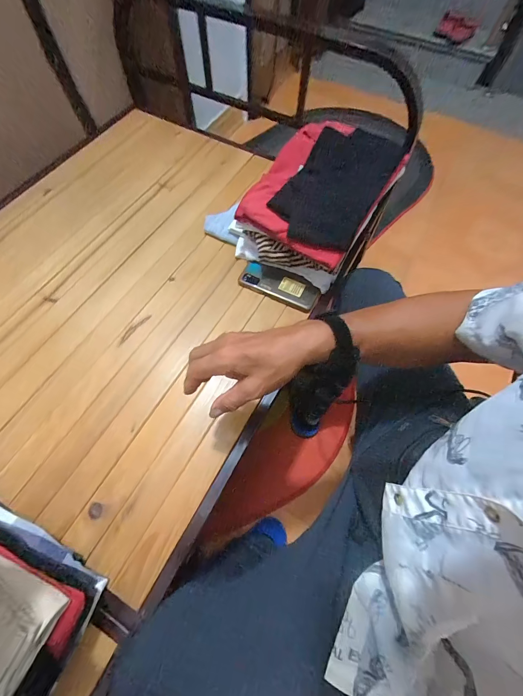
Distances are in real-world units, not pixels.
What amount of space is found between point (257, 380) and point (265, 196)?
41.6 centimetres

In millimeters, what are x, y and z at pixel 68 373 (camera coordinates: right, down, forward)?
(-355, 47, 552)

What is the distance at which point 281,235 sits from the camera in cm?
54.7

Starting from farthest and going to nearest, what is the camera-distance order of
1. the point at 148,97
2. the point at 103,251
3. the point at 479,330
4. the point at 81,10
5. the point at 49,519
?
the point at 148,97 → the point at 81,10 → the point at 103,251 → the point at 49,519 → the point at 479,330

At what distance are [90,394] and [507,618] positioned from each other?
589mm

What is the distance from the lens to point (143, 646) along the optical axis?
0.378 metres

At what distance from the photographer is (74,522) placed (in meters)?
0.442

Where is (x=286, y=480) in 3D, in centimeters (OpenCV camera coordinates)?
(7.0, 36.7, 83.2)

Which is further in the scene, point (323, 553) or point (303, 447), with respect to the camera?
point (303, 447)

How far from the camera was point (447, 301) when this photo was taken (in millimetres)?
357

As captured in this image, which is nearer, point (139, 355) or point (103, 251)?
point (139, 355)

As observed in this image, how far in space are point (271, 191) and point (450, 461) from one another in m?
0.537

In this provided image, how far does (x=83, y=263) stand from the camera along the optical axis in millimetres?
661

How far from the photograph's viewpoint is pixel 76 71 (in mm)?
874

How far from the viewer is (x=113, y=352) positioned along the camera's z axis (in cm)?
58.2

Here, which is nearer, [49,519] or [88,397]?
[49,519]

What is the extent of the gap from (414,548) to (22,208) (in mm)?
958

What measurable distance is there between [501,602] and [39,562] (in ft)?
1.612

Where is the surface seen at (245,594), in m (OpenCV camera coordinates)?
(-0.022, 0.343, 0.418)

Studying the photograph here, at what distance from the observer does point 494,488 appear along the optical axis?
9.33 inches

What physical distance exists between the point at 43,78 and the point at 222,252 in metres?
0.622

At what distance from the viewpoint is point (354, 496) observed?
43.8cm

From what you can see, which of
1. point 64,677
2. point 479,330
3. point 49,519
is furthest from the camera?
point 49,519
